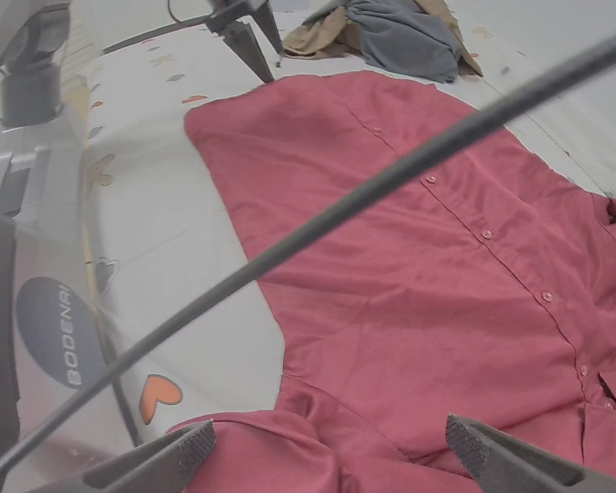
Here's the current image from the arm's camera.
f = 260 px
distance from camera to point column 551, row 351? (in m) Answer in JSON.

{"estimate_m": 0.163}

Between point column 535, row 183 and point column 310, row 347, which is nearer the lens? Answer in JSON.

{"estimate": "point column 310, row 347"}

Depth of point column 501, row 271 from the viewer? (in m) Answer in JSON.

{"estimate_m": 0.216}

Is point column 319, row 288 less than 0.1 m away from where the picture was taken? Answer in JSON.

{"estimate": false}

